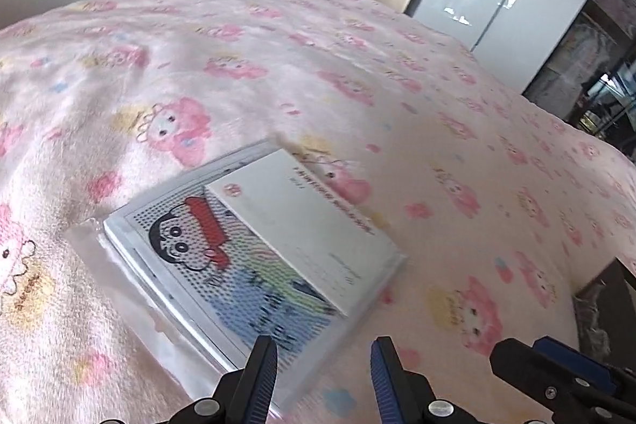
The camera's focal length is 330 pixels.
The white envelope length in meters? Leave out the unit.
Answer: 0.147
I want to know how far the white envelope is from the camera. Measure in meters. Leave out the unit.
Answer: 0.250
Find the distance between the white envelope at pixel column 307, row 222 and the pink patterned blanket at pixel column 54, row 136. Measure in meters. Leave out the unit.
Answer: 0.240
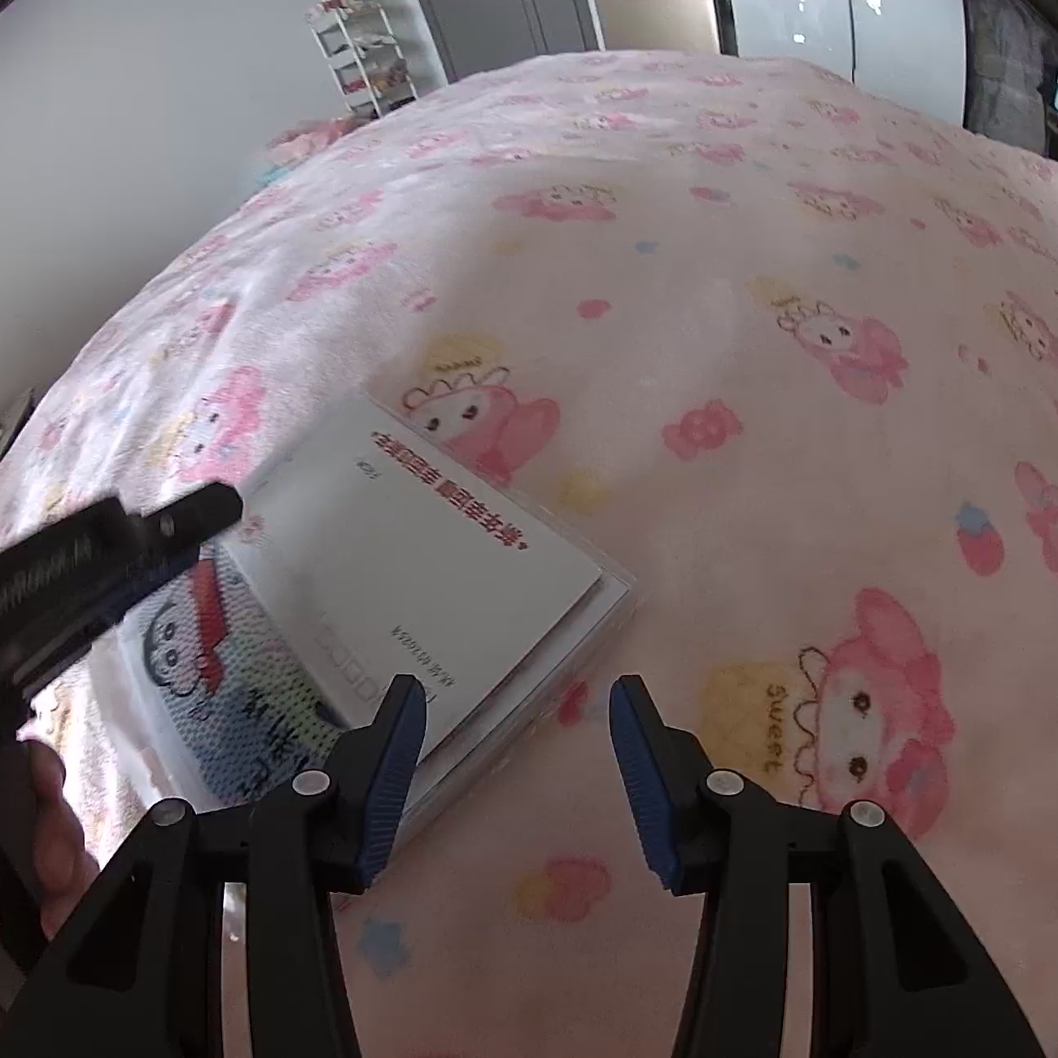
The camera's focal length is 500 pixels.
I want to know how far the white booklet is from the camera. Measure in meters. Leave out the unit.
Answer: 0.167
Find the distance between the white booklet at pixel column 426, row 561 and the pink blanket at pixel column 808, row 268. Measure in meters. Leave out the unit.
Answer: 0.278
